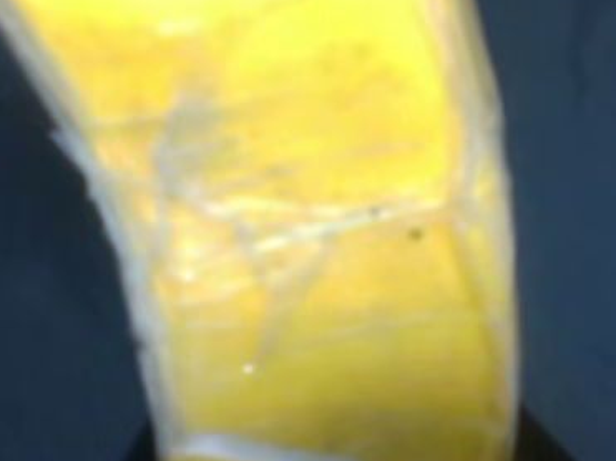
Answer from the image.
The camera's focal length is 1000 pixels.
> Give the depth of the spot at pixel (x=575, y=390) relative to the camera.
31.3 centimeters
> Camera distance of the spot at pixel (x=583, y=15)?
27.3 centimeters
> Please tell me the depth of the spot at pixel (x=113, y=294) as seen from the camera.
28.8 centimeters
> What's the depth to the spot at pixel (x=32, y=410)?
29.8 centimeters
> Tell me how far into the scene the spot at pixel (x=469, y=30) sits, measured from the camera.
26.9 centimeters
> Estimate depth: the spot at pixel (x=615, y=116).
28.4 centimeters
> how far is it the spot at pixel (x=39, y=77) to the spot at pixel (x=583, y=15)
14.8 centimeters
> How far is the spot at pixel (x=469, y=30) to the spot at pixel (x=113, y=294)?
12.4 centimeters
